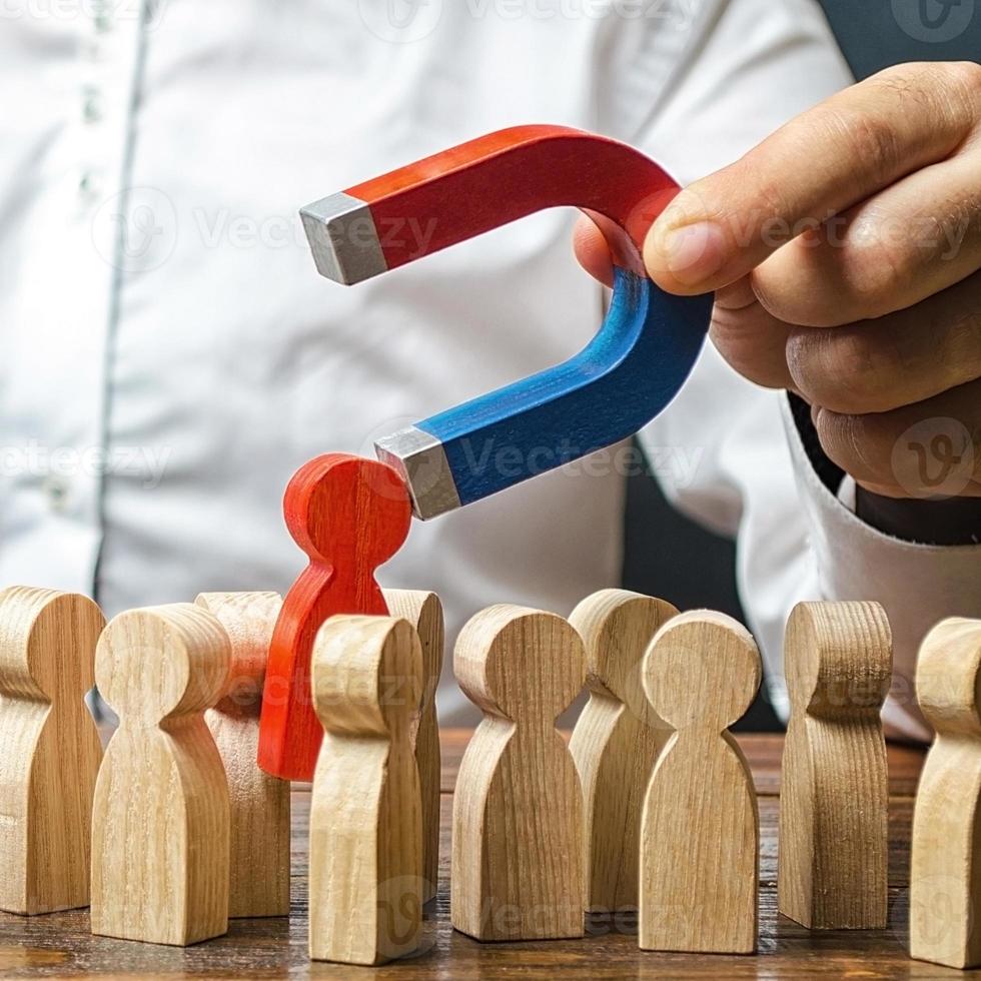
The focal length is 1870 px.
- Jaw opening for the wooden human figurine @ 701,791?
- 18 mm
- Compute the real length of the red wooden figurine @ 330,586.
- 58 mm
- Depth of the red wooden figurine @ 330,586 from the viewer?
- 329 mm
